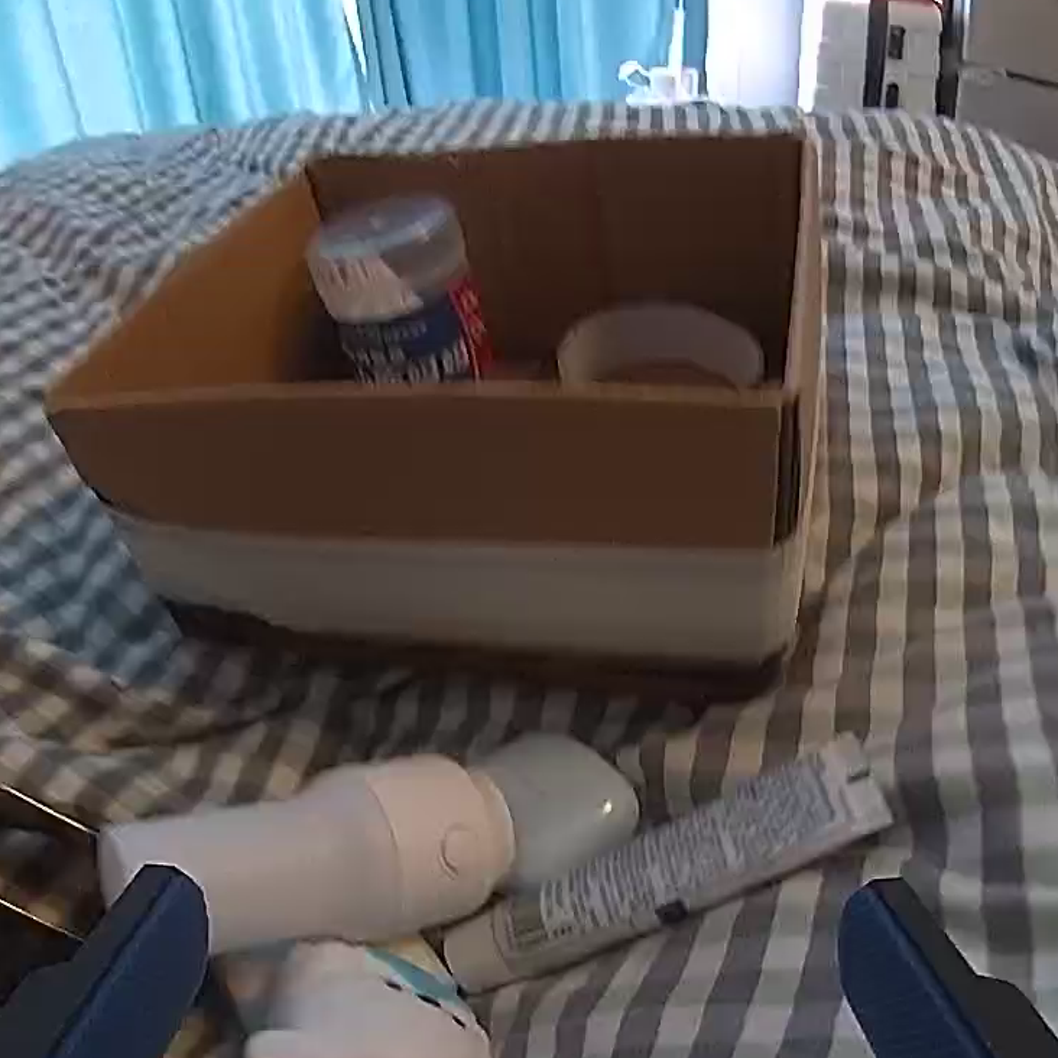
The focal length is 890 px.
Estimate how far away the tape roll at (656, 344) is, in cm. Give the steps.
Actual size: about 7.9 cm
Edge pixels: (561, 343), (761, 348)
Apparent size = sqrt((761 - 561)^2 + (348 - 343)^2) = 200 px
Depth = focal length * actual size / apparent size = 890 * 7.9 / 200 = 35.2 cm
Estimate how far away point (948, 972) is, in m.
0.084
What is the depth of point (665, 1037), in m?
0.163
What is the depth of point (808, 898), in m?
0.181
